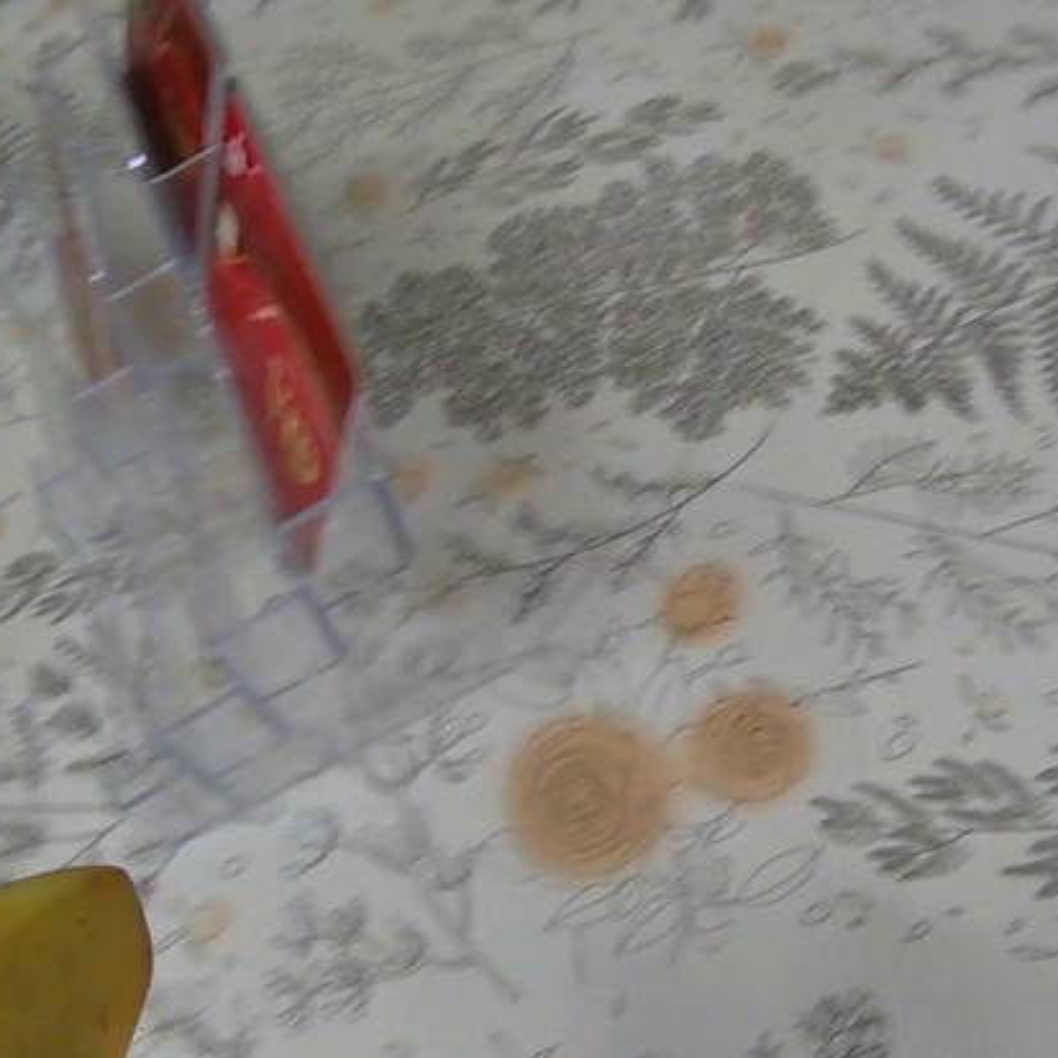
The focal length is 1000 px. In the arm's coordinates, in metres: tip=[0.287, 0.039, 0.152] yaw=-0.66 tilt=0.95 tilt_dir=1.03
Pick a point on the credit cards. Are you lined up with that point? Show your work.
Credit cards: at (280, 354)
Going straight down, the gripper lands at: (754, 1004)
Gap right in the image ≈ -0.076 m
Gap up in the image ≈ 0.112 m
Image right, in the arm's axes = (cos(yaw), sin(yaw)) = (cos(-0.66), sin(-0.66)) = (0.790, -0.613)
Image up, in the arm's axes = (-sin(yaw), cos(yaw)) = (0.613, 0.790)
Move = gap right × image right + gap up × image up = -0.076 × (0.790, -0.613) + 0.112 × (0.613, 0.790) = (0.009, 0.135) m
New position = tip + move = (0.287, 0.039) + (0.009, 0.135) = (0.296, 0.174) m
Distance to move = √(0.009² + 0.135²) = 0.135 m
Lined up (within 0.02 m)? 0.135 ≥ 0.02, so no
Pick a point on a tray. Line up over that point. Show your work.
Tray: at (193, 613)
Going straight down, the gripper lands at: (754, 1004)
Gap right in the image ≈ -0.149 m
Gap up in the image ≈ 0.104 m
Image right, in the arm's axes = (cos(yaw), sin(yaw)) = (cos(-0.66), sin(-0.66)) = (0.790, -0.613)
Image up, in the arm's axes = (-sin(yaw), cos(yaw)) = (0.613, 0.790)
Move = gap right × image right + gap up × image up = -0.149 × (0.790, -0.613) + 0.104 × (0.613, 0.790) = (-0.054, 0.173) m
New position = tip + move = (0.287, 0.039) + (-0.054, 0.173) = (0.233, 0.212) m
Distance to move = √((-0.054)² + 0.173²) = 0.181 m
Lined up to begin with (within 0.02 m)? 0.181 ≥ 0.02, so no
